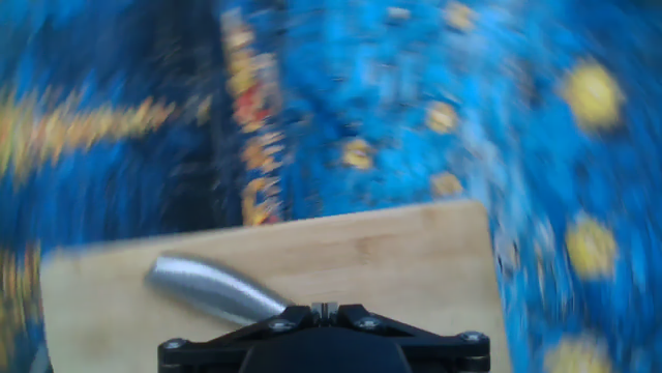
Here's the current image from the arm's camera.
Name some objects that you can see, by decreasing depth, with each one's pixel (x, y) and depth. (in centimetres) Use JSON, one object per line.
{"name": "wooden cutting board", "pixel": [431, 266], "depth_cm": 34.8}
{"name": "silver metal knife", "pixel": [213, 288], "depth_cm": 33.5}

